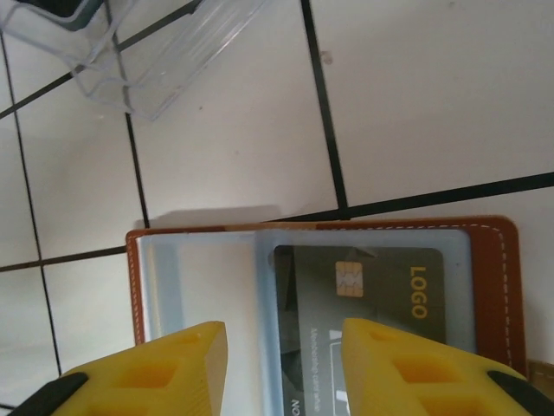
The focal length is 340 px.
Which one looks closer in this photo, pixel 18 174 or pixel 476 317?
pixel 476 317

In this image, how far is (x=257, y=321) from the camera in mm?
126

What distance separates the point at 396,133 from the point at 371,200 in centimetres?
2.3

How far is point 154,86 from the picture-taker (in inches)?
6.23

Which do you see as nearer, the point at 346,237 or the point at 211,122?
the point at 346,237

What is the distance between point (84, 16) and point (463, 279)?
0.525ft

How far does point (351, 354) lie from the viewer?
0.082m

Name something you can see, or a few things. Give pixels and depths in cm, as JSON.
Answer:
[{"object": "dark card", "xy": [364, 285], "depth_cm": 10.5}]

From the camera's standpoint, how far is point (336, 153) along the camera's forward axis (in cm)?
12.3

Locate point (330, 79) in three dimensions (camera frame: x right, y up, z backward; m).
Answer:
(0.019, 0.047, -0.122)

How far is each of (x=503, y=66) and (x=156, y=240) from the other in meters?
0.140

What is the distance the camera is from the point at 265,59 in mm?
133

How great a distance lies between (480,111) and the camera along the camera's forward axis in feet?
0.332

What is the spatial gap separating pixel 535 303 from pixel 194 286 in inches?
4.60

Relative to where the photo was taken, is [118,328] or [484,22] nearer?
[484,22]

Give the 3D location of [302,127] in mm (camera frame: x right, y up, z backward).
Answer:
(10, 31, -128)

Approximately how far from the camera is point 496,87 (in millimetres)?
99

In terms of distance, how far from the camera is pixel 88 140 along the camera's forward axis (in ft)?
0.605
